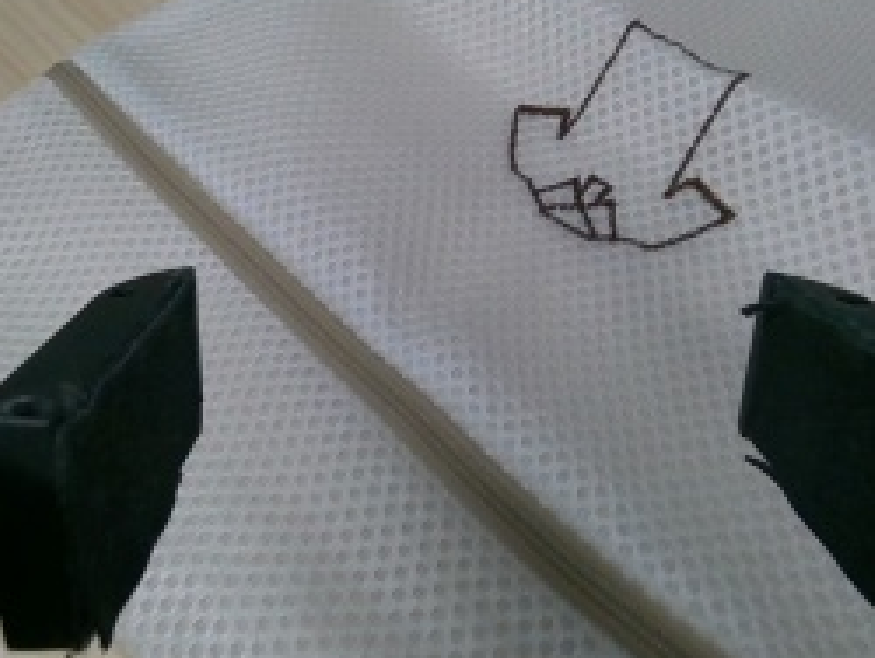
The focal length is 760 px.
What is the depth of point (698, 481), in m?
0.151
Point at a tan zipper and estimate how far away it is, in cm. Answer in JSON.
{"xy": [659, 638], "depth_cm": 13.5}
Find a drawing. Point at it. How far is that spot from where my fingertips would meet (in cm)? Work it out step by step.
Where the fingertips would meet: at (458, 299), depth ≈ 11.2 cm
Drawing: at (631, 208), depth ≈ 19.1 cm
Ahead = object depth − fingertip depth = 19.1 − 11.2 = 7.9 cm
Right of the fingertips ≈ 5.0 cm
Down from the fingertips ≈ -1.8 cm
Distance = √(ahead² + right² + down²) = √(7.9² + 5.0² + (-1.8)²) = 9.5 cm
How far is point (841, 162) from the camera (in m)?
0.179
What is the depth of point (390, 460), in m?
0.156
